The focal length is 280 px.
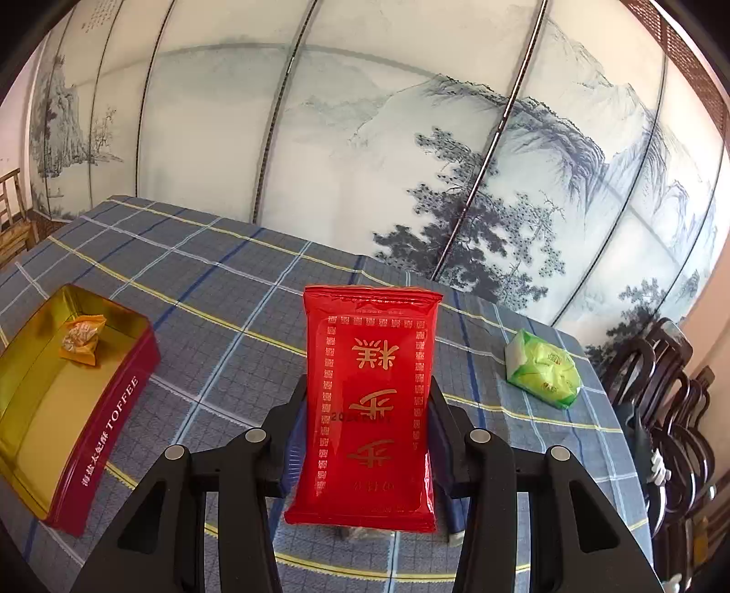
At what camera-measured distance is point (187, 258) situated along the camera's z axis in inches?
15.23

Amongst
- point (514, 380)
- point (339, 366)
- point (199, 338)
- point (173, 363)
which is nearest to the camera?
point (339, 366)

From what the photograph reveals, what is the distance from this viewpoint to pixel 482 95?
440mm

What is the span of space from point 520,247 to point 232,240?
684mm

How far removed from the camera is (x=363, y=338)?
105 millimetres

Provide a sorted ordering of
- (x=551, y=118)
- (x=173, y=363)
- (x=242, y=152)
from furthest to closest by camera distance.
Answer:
(x=242, y=152), (x=551, y=118), (x=173, y=363)

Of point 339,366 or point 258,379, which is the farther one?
point 258,379

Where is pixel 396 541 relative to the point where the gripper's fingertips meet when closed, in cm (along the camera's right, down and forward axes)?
(2.5, 16.3, 5.1)

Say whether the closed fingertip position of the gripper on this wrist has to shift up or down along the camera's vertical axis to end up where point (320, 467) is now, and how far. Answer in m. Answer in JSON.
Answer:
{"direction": "down", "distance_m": 0.021}

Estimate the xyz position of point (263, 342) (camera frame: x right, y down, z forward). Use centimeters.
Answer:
(-12.1, 3.9, 31.6)

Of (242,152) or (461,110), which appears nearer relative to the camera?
(461,110)

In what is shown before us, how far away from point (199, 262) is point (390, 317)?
40.3cm

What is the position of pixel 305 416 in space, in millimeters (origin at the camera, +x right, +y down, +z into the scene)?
(-21, 37, 92)

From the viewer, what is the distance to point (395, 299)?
0.364 ft

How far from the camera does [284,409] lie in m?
0.087

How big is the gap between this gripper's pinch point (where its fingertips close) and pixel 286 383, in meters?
0.180

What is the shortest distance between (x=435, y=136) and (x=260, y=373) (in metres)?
0.571

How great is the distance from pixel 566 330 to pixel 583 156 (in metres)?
0.606

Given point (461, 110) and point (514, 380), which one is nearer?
point (514, 380)

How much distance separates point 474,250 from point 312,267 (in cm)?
42.2

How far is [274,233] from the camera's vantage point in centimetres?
53.1

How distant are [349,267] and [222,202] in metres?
0.451

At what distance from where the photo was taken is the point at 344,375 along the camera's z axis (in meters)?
0.100

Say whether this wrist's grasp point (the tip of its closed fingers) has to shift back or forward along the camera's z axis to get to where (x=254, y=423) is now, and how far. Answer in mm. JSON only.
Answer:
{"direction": "forward", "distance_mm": 104}

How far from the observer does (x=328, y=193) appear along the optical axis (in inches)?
24.78

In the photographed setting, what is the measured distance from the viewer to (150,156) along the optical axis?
57.6cm

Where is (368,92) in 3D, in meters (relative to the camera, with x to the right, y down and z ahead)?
(0.004, -0.471, 0.477)
